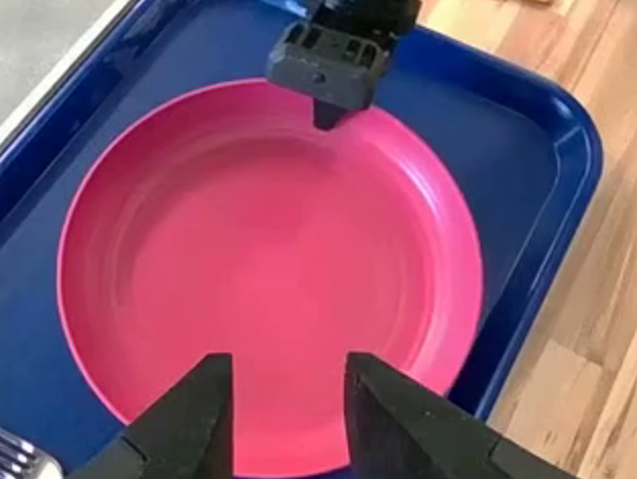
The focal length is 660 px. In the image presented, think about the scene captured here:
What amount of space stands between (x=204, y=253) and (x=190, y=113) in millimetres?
99

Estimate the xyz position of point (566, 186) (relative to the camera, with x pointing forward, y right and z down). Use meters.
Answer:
(0.470, 0.165, -0.035)

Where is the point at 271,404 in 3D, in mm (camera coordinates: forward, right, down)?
(379, -28, 96)

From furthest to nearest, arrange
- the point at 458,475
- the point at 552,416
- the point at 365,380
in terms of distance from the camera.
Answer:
the point at 552,416
the point at 365,380
the point at 458,475

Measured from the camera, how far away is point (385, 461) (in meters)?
0.086

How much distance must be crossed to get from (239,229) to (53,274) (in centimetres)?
12.8

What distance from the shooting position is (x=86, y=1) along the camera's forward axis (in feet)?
5.413

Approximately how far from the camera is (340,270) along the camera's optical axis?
43.0 cm

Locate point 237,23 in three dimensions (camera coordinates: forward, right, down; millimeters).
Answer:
(531, -67, -172)

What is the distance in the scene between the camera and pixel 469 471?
0.068m

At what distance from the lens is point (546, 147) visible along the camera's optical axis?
1.627 feet

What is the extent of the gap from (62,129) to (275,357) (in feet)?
0.757

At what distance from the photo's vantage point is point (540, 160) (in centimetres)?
49.1

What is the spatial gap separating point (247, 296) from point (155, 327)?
0.061 metres

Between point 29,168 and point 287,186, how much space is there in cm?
18.4

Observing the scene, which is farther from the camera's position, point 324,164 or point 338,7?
point 324,164

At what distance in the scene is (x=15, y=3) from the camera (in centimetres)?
163.9

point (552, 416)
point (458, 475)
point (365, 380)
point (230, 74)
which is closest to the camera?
point (458, 475)

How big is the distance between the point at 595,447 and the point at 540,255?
0.120 metres

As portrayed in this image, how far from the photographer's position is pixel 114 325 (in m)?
0.392

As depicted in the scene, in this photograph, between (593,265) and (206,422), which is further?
(593,265)

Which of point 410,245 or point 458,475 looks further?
point 410,245

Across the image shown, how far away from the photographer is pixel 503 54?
21.11 inches
